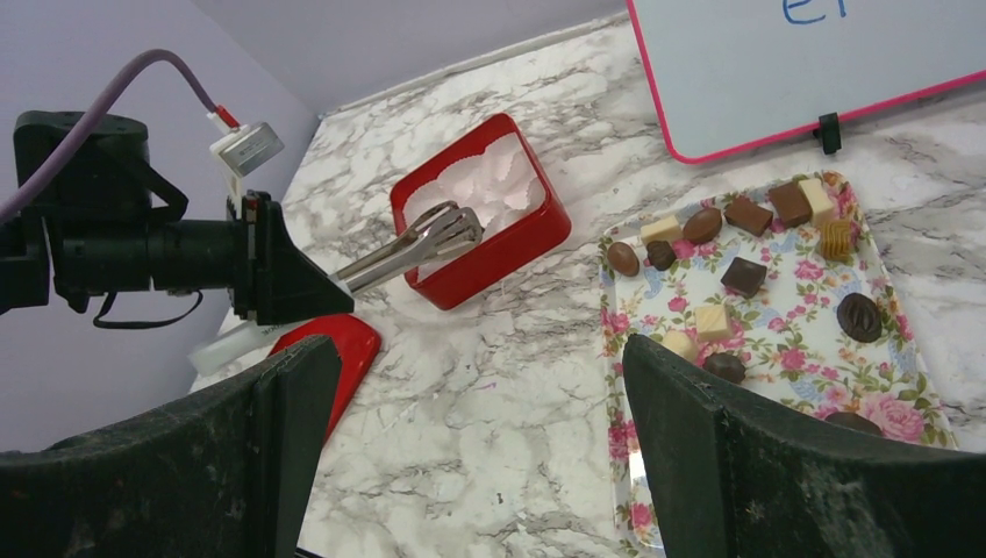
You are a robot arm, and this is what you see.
the red box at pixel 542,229 left/right of gripper: right
fingertips → the chocolate at pixel 857,313: 33.8 centimetres
the floral tray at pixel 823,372 left/right of gripper: right
fingertip advance needed to reach the red box: 29.5 centimetres
forward gap from fingertips along the gripper's axis to the floral tray: 9.9 centimetres
